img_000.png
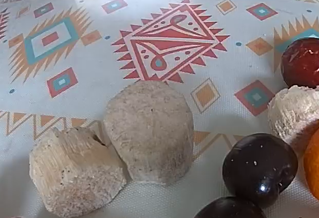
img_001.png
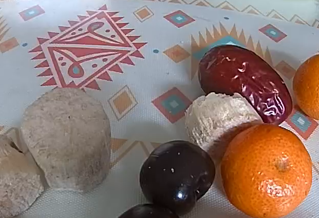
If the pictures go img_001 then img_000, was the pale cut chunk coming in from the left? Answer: yes
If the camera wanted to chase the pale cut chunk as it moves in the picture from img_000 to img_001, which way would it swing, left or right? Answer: left
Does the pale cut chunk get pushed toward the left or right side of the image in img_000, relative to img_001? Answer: right
